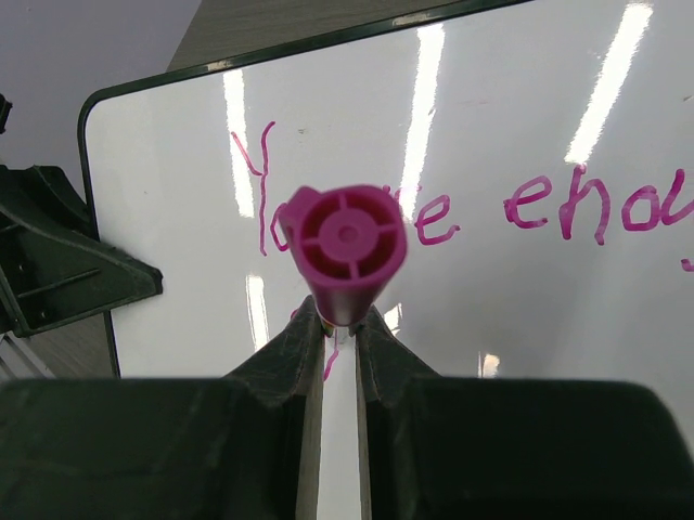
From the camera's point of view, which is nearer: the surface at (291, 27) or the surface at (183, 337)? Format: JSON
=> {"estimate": "surface at (183, 337)"}
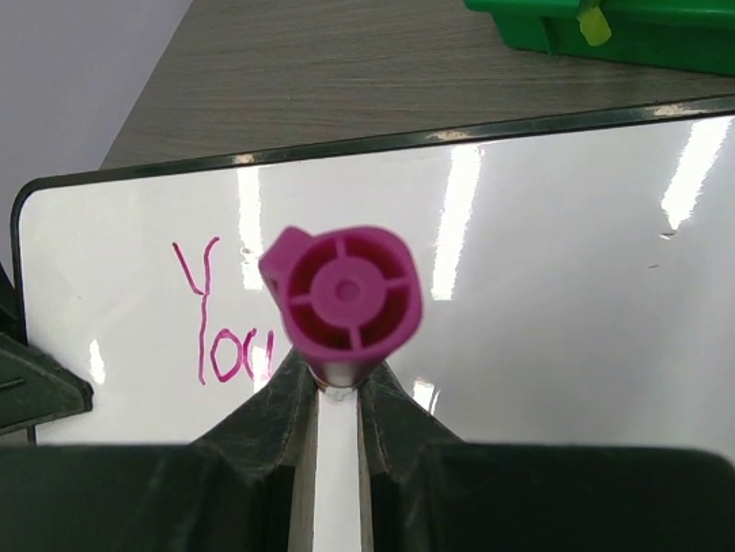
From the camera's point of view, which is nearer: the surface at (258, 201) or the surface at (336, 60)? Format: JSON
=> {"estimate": "surface at (258, 201)"}
